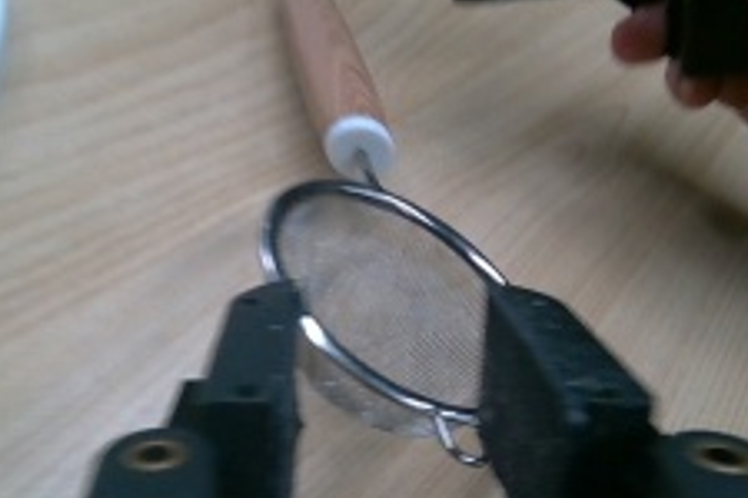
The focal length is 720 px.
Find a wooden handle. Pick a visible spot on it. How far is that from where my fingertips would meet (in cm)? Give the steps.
Where the fingertips would meet: at (383, 345), depth ≈ 11.2 cm
Wooden handle: at (337, 81), depth ≈ 20.3 cm
Ahead = object depth - fingertip depth = 20.3 - 11.2 = 9.1 cm
Right of the fingertips ≈ -0.5 cm
Down from the fingertips ≈ -7.3 cm
Distance = √(ahead² + right² + down²) = √(9.1² + (-0.5)² + (-7.3)²) = 11.7 cm
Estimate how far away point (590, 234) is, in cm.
24.1
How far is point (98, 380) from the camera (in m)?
0.15
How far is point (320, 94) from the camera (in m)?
0.20
